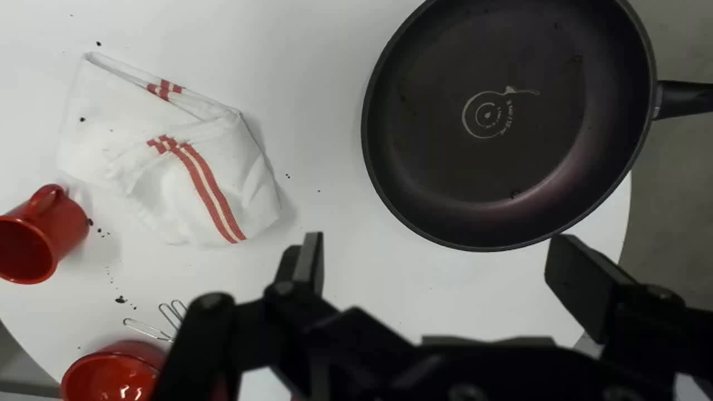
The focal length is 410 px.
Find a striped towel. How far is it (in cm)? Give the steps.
Position in the image: (159, 145)
Endpoints: (144, 221), (198, 95)
Size in pixels = sqrt((198 - 144)^2 + (221 - 95)^2) = 137 px
Physical size ≈ 16.4 cm
Distance = focal length * physical size / size in pixels = 410 * 16.4 / 137 = 49.1 cm
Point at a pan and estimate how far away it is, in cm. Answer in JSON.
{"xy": [516, 99], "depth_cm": 48.0}
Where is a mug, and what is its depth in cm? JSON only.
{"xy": [43, 226], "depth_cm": 46.5}
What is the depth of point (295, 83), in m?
0.47
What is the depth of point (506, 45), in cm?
45.4
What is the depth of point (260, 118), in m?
0.49
